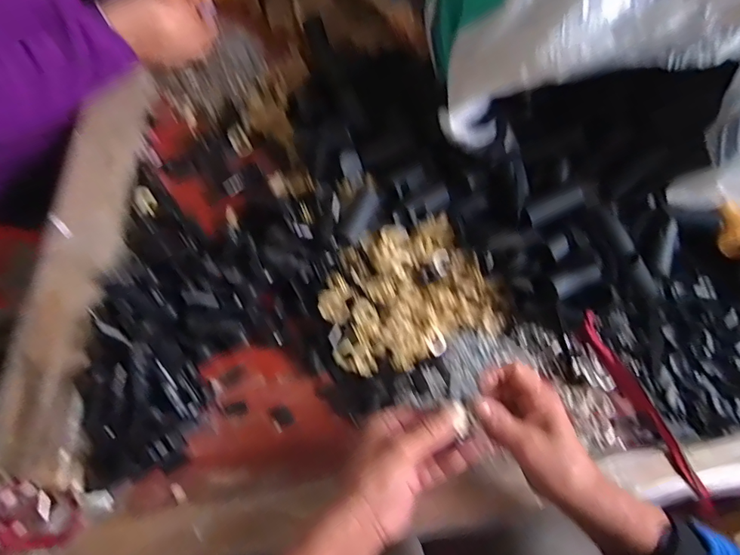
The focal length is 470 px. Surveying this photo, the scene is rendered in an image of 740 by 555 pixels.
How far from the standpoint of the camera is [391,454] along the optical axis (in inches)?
13.23

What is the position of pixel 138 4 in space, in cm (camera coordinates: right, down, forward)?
(-31.2, -36.9, 63.6)

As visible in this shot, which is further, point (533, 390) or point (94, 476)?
point (94, 476)

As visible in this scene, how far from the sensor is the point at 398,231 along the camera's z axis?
51.4cm

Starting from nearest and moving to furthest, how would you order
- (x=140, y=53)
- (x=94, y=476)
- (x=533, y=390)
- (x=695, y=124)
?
(x=533, y=390)
(x=94, y=476)
(x=695, y=124)
(x=140, y=53)

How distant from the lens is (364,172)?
0.538 meters

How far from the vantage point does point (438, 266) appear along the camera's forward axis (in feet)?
1.705

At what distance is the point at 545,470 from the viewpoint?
0.343 m

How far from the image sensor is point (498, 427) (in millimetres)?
356

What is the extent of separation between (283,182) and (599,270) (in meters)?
0.366

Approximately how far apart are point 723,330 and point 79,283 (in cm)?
67.4

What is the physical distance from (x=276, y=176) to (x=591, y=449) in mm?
453

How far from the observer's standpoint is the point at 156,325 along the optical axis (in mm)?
447

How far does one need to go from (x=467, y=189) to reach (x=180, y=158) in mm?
380

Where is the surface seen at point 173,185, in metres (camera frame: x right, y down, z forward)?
(-0.252, -0.118, 0.604)

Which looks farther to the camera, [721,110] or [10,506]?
[721,110]

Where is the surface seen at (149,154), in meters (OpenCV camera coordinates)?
(-0.291, -0.162, 0.625)

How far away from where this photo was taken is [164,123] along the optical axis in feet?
2.160

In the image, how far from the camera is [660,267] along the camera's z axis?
52.3cm

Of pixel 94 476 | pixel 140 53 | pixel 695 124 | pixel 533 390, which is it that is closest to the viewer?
pixel 533 390

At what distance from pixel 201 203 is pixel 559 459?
1.543 ft

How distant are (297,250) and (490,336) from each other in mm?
226

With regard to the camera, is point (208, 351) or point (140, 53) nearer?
point (208, 351)
